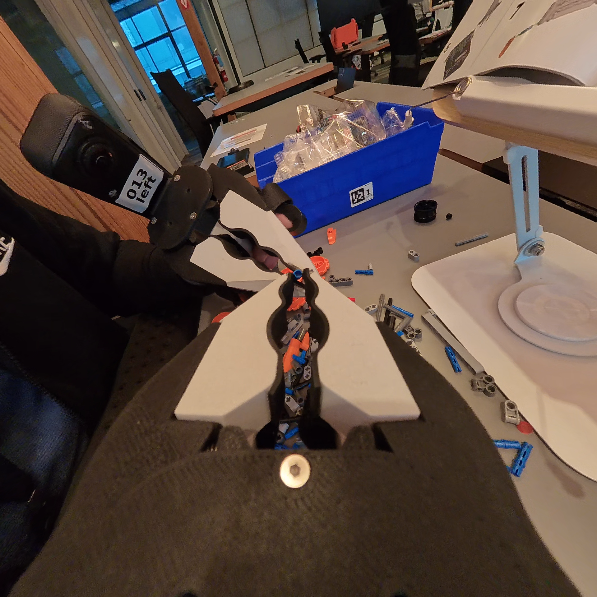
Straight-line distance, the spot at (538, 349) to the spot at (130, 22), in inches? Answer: 274.6 inches
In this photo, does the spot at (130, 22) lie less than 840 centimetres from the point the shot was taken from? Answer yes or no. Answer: yes
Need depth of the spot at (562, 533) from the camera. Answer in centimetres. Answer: 14.3 centimetres
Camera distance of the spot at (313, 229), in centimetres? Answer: 44.2 centimetres
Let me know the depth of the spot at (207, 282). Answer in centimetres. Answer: 18.4 centimetres
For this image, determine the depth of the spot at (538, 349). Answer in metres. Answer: 0.209 metres
